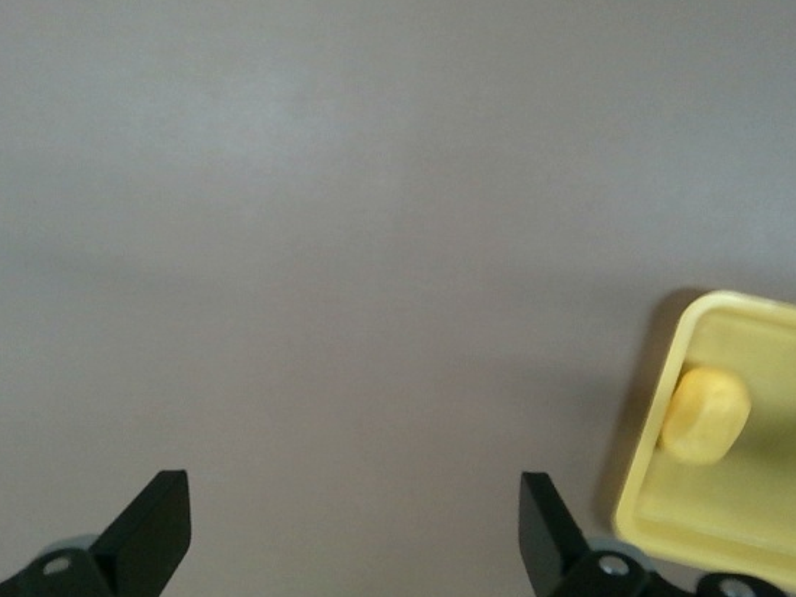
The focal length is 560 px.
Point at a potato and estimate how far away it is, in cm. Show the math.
Pixel: (705, 414)
Edges: (687, 463), (723, 371)
Size in the image = √((723 - 687)² + (463 - 371)²) = 99 px
Real size ≈ 9.2 cm
Depth = focal length × real size / size in the image = 560 × 9.2 / 99 = 52.0 cm
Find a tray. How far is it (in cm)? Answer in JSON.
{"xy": [643, 443], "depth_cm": 52.8}
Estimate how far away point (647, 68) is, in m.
0.487
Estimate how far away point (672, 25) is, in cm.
47.9
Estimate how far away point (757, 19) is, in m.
0.470
